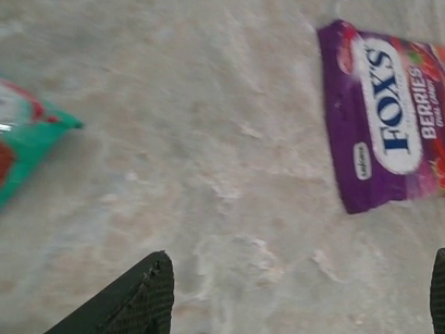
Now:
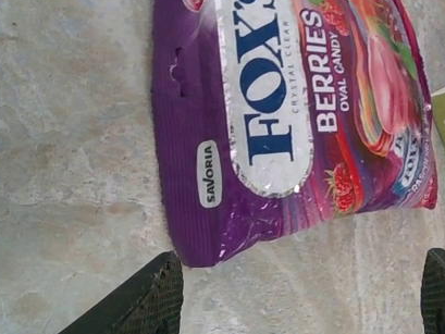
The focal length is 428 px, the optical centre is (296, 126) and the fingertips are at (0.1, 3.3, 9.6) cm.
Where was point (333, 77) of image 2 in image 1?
[431, 106]
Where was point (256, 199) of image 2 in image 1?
[389, 174]
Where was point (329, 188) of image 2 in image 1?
[433, 172]
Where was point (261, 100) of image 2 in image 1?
[389, 119]
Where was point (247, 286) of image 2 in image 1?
[385, 234]
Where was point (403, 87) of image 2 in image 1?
out of view
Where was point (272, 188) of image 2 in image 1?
[398, 169]
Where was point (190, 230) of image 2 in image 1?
[353, 192]
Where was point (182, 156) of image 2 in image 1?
[345, 152]
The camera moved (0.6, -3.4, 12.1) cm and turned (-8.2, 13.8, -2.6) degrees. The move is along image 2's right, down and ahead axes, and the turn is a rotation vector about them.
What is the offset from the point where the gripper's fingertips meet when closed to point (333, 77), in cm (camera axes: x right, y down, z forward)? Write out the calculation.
Match in image 1: (431, 106)
Lens distortion: small, but the shift is too small to rely on once the turn is undone
Depth ≈ 18.1 cm
Right of the camera = (x - centre x) × depth / focal length = (333 - 296) × 18.1 / 428 = 1.6 cm
Down from the camera = (y - centre y) × depth / focal length = (77 - 126) × 18.1 / 428 = -2.1 cm
From the fingertips = (right, down, depth) - fingertips = (1.6, -2.1, 18.1) - (0.1, 3.3, 9.6) = (1.5, -5.4, 8.5) cm
Between the fingers? no
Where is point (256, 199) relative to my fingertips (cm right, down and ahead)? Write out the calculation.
Match in image 1: (389, 174)
Lens distortion: small
Corrected for the turn = (389, 174) rotated by (8.2, -13.8, 2.6) degrees = (283, 114)
Parallax in y = 114 - 199 = -85 px
Pixels from centre = 114 - 126 = -12 px
Depth = (focal length × move down - pixels from centre × move ahead) / parallax = (428 × (-3.4) - (-12) × 12.1) / (-85) = (-1455.2 - (-145.2)) / (-85) = -1310 / (-85) = 15.4 cm
Right of the camera = (x - centre x) × depth / focal length = (256 - 296) × 15.4 / 428 = -1.4 cm
Down from the camera = (y - centre y) × depth / focal length = (199 - 126) × 15.4 / 428 = 2.6 cm
From the fingertips = (right, down, depth) - fingertips = (-1.4, 2.6, 15.4) - (0.1, 3.3, 9.6) = (-1.5, -0.7, 5.8) cm
Between the fingers? no
